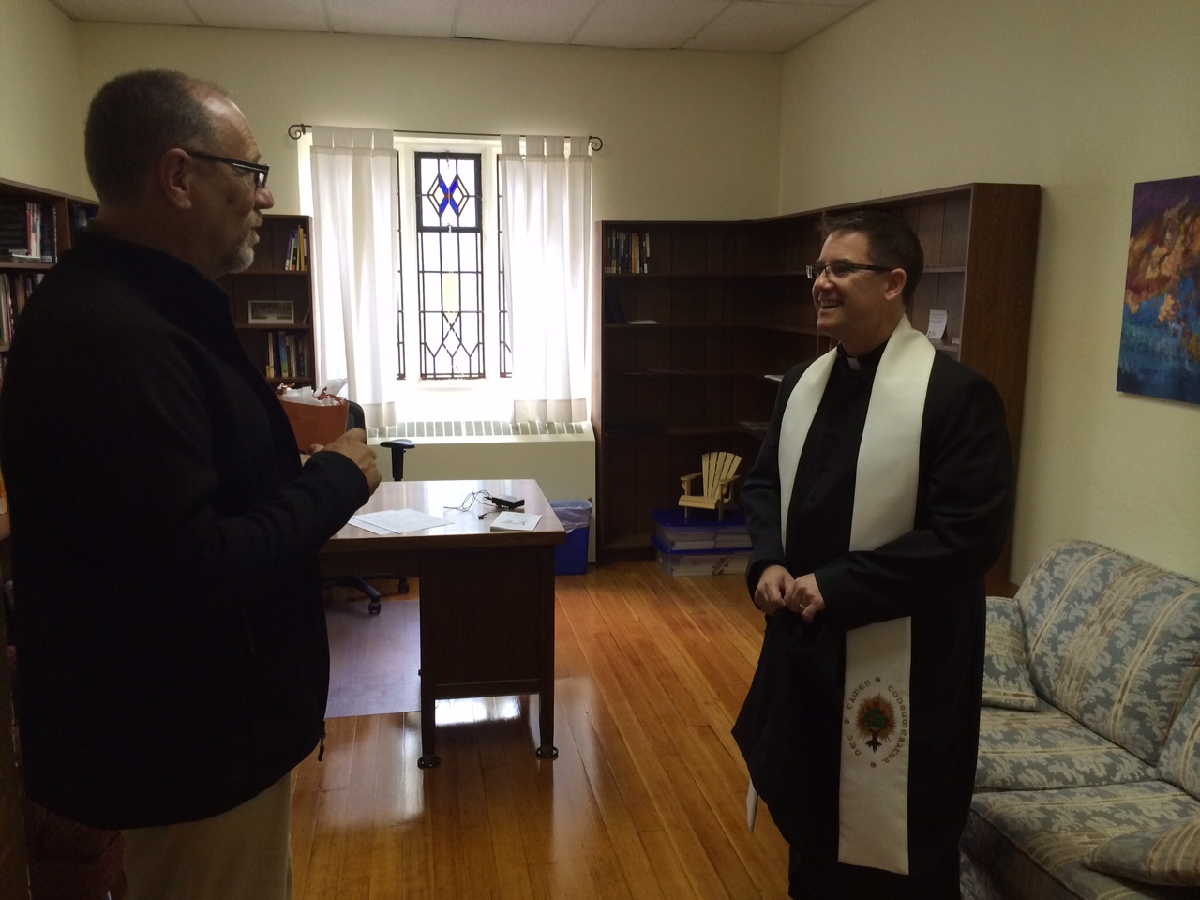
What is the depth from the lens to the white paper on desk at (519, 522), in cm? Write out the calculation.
Edge pixels: (494, 519), (538, 522)
True size across the line of sight ≈ 14.6 cm
Size in the image = sqrt((538 - 494)^2 + (522 - 519)^2) = 44 px
Focal length ≈ 900 px
Distance = focal length * true size / size in the image = 900 * 14.6 / 44 = 298.6 cm
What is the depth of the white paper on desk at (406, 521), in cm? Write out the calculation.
Edge pixels: (355, 526), (443, 517)
True size across the line of sight ≈ 28.7 cm
Size in the image = sqrt((443 - 355)^2 + (526 - 517)^2) = 88 px
Distance = focal length * true size / size in the image = 900 * 28.7 / 88 = 293.5 cm
